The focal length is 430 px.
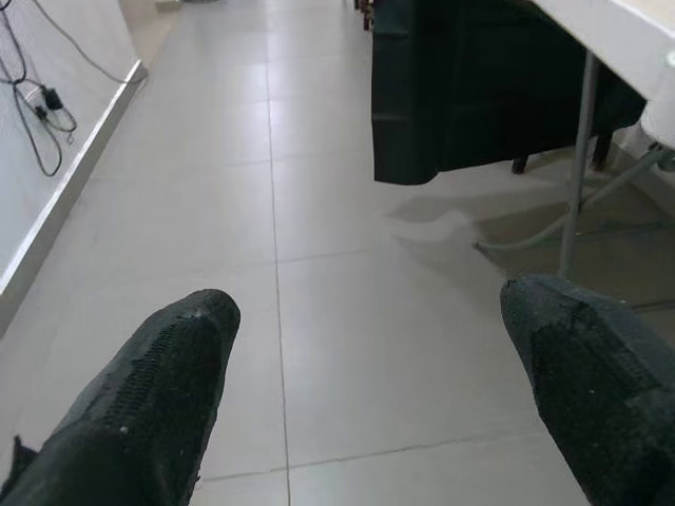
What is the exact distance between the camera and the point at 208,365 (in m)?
0.079

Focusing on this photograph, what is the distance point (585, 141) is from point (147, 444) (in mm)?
762

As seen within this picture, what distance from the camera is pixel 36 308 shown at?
994mm

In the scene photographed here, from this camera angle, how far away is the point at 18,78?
3.324 feet

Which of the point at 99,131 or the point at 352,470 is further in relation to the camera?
the point at 99,131

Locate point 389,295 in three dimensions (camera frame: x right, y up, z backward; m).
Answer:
(0.111, -0.089, -0.985)

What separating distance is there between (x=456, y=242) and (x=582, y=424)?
3.487 feet

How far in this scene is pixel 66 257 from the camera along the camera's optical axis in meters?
1.113

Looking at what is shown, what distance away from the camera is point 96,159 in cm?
135.3

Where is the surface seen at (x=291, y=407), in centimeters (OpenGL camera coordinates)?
(-9.5, -28.9, -81.9)

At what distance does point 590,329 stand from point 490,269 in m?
1.006

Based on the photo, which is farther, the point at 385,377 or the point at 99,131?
the point at 99,131

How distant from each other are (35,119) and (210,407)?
1.296 m

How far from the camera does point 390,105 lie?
32.93 inches

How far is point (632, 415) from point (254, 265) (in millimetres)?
1051

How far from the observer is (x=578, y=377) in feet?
0.231

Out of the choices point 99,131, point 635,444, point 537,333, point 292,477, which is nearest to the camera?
point 635,444

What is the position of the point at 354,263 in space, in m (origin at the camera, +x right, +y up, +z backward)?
(0.034, -0.015, -1.063)

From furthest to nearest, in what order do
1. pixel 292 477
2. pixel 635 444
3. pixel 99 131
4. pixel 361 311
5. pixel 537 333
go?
1. pixel 99 131
2. pixel 361 311
3. pixel 292 477
4. pixel 537 333
5. pixel 635 444

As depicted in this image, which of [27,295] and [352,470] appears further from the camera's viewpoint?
[27,295]

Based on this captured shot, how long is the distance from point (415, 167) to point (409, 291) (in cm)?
28.6

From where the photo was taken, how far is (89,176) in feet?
4.342

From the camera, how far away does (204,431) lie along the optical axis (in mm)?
77
